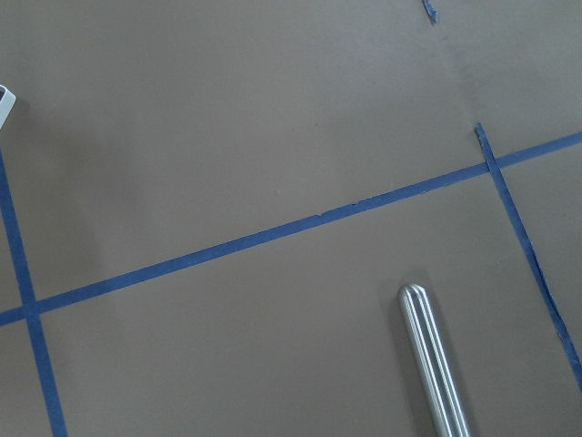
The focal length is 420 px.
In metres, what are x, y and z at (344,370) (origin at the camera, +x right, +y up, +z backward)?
(0.042, -0.119, -0.336)

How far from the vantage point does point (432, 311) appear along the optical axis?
35.0cm

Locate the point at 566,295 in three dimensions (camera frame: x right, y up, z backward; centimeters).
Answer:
(24.0, -6.5, -36.8)

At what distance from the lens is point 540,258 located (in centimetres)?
37.2

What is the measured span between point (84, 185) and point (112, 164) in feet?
0.091

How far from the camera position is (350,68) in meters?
0.387

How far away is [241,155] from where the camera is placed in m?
0.361

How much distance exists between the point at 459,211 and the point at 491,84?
0.430 ft

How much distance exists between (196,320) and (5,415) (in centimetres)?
15.0

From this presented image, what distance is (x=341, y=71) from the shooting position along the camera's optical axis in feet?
1.265

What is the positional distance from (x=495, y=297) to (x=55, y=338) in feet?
1.165

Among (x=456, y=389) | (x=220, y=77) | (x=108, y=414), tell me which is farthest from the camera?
(x=220, y=77)

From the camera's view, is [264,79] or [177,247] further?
[264,79]

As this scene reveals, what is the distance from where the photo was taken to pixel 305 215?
357 millimetres

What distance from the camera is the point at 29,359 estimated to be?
1.028 feet

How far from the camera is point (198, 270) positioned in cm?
33.9

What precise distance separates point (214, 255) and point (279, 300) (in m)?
0.064

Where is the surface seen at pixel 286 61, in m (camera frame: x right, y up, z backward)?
(-0.004, 0.144, -0.381)

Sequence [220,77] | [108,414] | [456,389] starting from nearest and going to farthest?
[108,414], [456,389], [220,77]

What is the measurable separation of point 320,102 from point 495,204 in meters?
0.180

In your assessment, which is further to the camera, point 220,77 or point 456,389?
point 220,77

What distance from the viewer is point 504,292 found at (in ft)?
1.188
